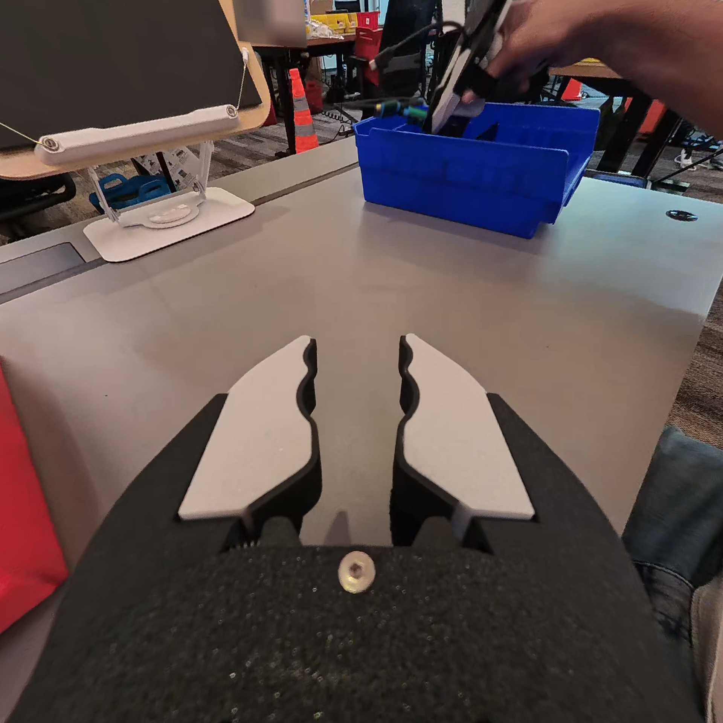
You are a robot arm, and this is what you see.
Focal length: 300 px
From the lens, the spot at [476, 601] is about 0.046 m away.
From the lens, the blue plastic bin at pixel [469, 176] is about 0.382 m away.
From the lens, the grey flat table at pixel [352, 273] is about 0.363 m away.
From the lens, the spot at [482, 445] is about 0.076 m away.
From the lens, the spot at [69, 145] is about 0.295 m away.
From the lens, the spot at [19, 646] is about 0.154 m away.
